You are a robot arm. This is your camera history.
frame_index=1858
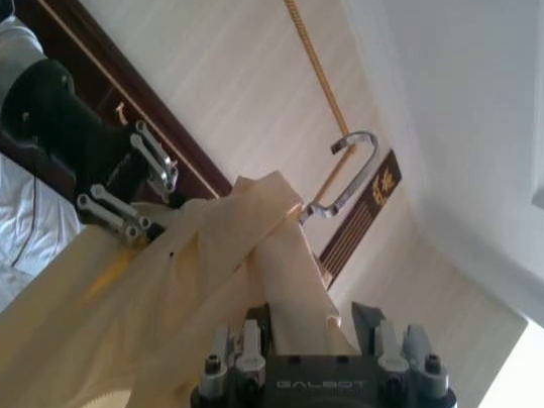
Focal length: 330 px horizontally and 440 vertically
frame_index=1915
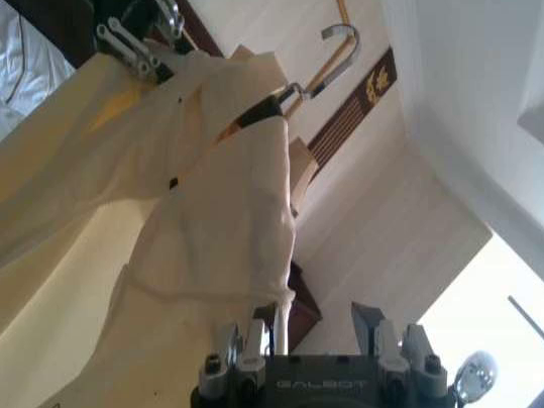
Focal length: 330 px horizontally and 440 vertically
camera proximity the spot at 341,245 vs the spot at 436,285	The spot at 436,285
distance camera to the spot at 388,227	12 feet
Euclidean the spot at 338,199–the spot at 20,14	9 feet
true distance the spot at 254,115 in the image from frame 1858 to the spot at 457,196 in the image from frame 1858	7 feet
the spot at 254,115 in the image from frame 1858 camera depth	6 feet
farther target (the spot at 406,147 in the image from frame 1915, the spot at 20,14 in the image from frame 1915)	The spot at 406,147 in the image from frame 1915
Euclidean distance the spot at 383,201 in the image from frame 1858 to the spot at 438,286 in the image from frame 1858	4 feet
